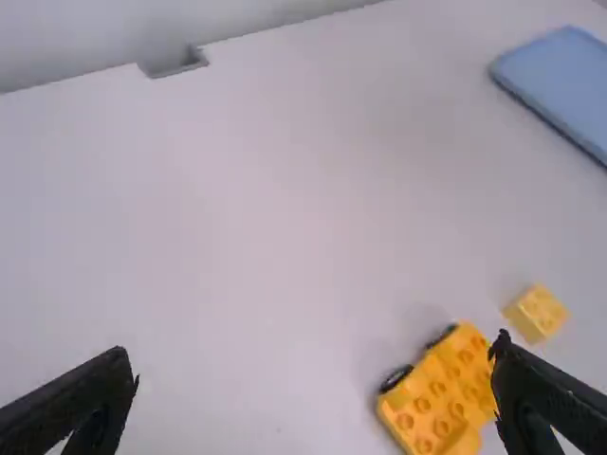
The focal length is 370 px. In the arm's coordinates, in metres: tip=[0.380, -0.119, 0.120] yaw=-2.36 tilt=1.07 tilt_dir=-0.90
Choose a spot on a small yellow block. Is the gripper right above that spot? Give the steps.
Small yellow block: at (536, 313)
Where the gripper would land: (266, 433)
Gap right in the picture ≈ 0.202 m
Gap up in the picture ≈ 0.081 m
Picture right, in the arm's axes = (cos(yaw), sin(yaw)) = (cos(-2.36), sin(-2.36)) = (-0.710, -0.704)
Picture up, in the arm's axes = (-sin(yaw), cos(yaw)) = (0.704, -0.710)
Move = gap right · picture right + gap up · picture up = 0.202 · (-0.710, -0.704) + 0.081 · (0.704, -0.710) = (-0.086, -0.200) m
Goal = tip + move = (0.380, -0.119) + (-0.086, -0.200) = (0.294, -0.319) m
Length of the move = √((-0.086)² + (-0.200)²) = 0.218 m
Lined up (within 0.02 m)? 0.218 ≥ 0.02, so no
